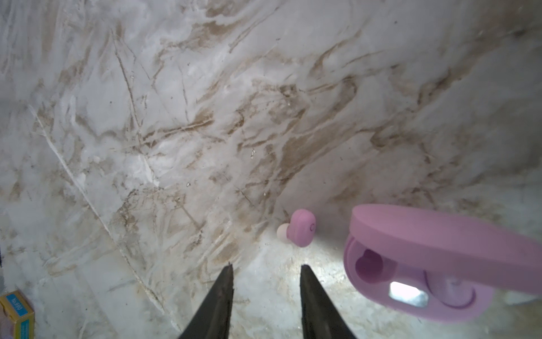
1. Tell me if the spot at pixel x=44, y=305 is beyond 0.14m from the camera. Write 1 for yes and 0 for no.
1
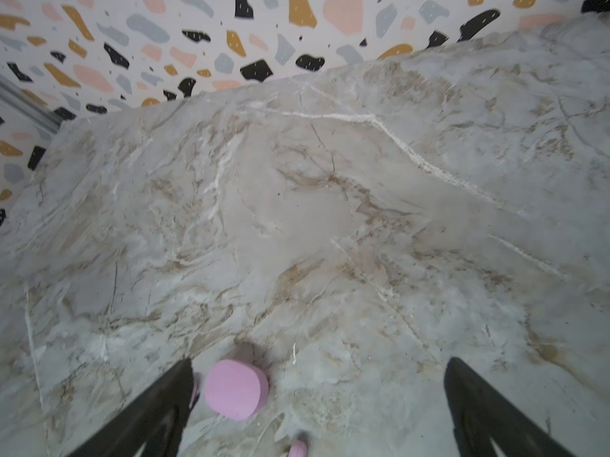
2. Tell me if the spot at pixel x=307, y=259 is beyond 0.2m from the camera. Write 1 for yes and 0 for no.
1
